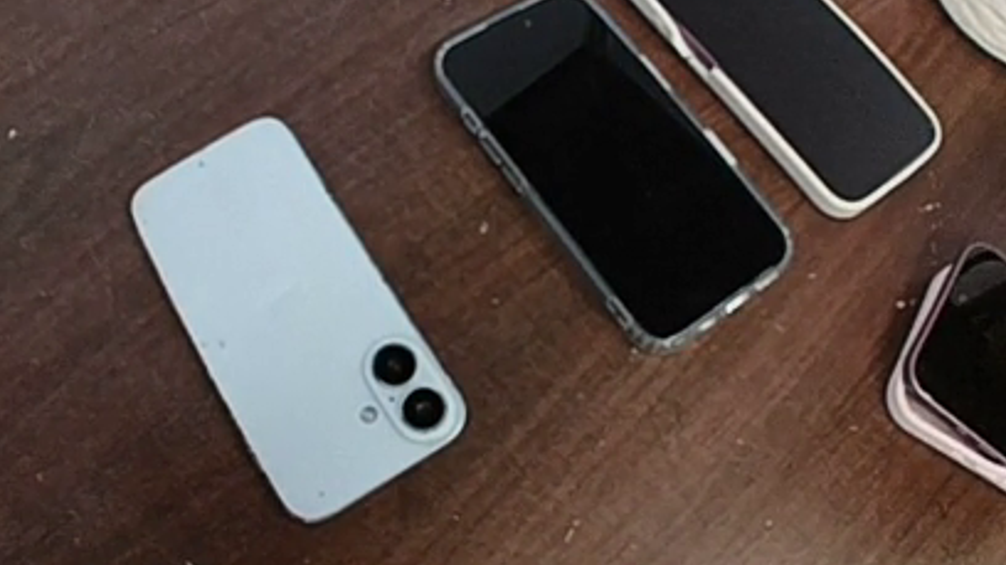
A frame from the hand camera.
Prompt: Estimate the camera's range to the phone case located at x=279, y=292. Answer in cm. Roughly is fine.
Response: Estimated at 28 cm.

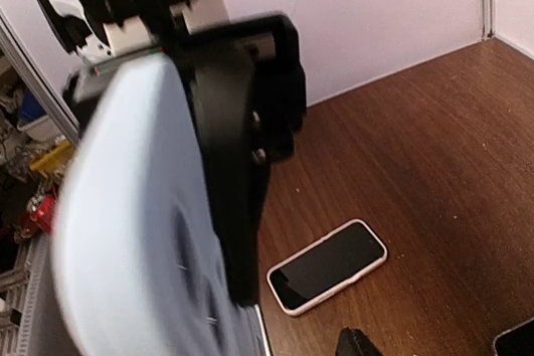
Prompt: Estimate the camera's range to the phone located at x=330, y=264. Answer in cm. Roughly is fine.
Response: Estimated at 42 cm.

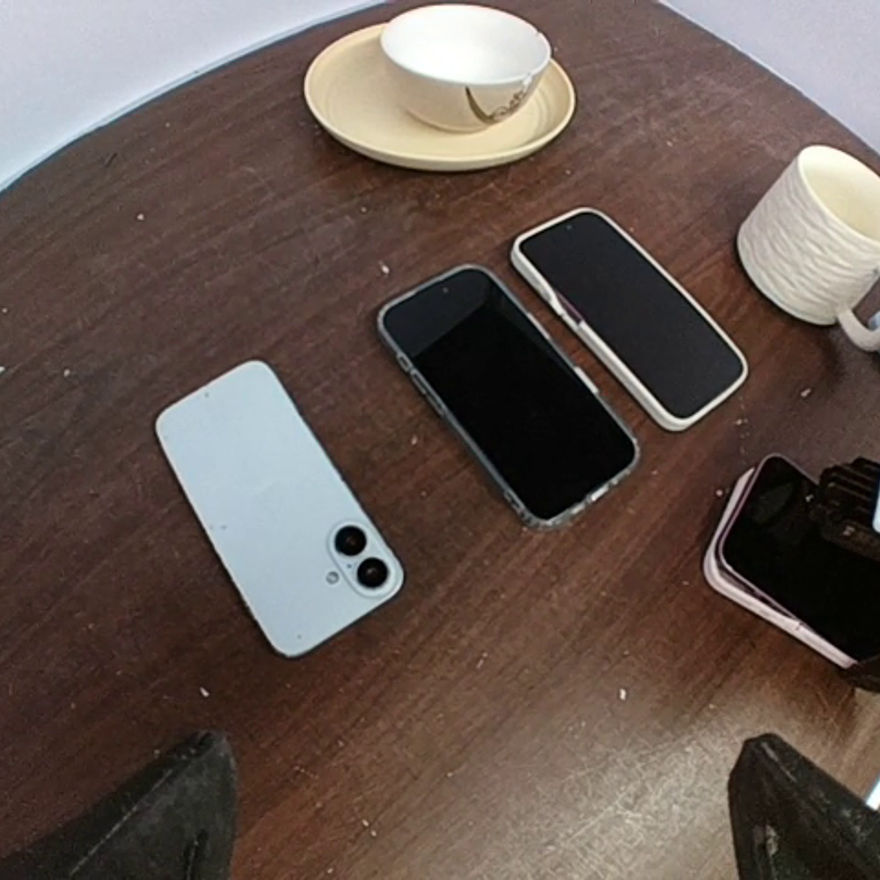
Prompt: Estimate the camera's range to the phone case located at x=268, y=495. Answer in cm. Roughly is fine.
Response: Estimated at 28 cm.

